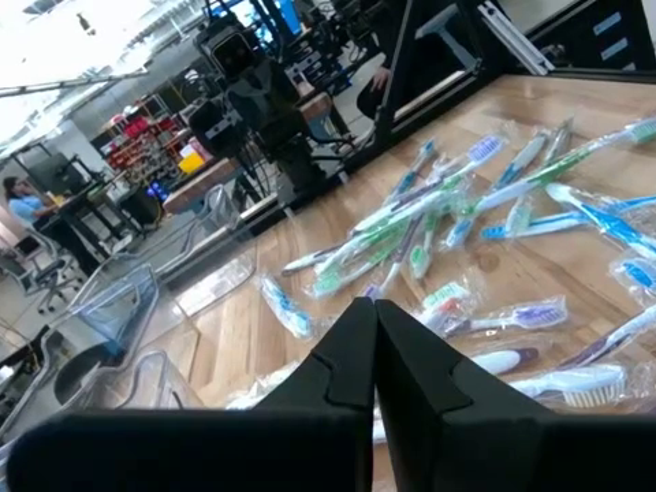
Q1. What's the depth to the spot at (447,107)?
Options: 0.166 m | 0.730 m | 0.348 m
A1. 0.730 m

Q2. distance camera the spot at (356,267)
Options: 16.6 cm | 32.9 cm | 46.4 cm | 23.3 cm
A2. 46.4 cm

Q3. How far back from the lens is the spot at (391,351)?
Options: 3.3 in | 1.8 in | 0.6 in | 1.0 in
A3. 3.3 in

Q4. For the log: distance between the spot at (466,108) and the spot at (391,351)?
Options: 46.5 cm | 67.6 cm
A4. 67.6 cm

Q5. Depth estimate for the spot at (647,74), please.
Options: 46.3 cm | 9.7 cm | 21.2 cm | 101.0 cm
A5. 46.3 cm

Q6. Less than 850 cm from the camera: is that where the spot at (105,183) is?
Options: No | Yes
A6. Yes

